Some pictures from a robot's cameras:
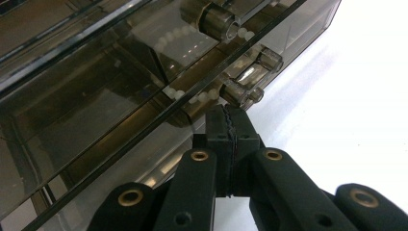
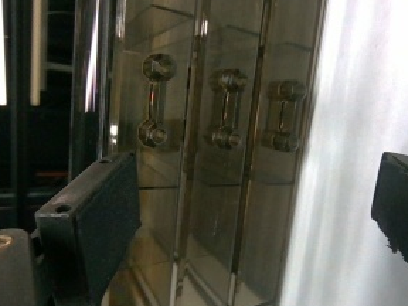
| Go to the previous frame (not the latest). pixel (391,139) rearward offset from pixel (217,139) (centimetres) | 5.4 |
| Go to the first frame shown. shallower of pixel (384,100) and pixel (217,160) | pixel (217,160) |
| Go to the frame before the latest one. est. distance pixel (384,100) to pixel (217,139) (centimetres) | 13.7 |
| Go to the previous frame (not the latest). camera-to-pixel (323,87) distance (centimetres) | 15.2 |
